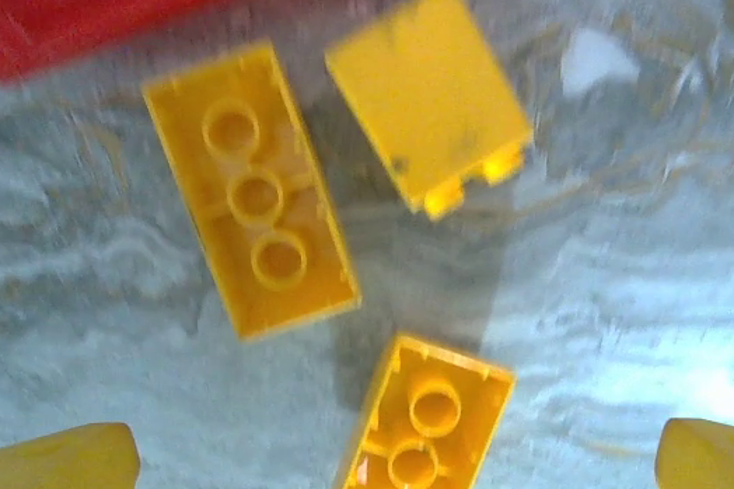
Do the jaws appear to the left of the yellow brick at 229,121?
no
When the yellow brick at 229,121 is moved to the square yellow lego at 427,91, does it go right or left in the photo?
right
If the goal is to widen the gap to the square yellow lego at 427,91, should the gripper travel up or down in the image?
down
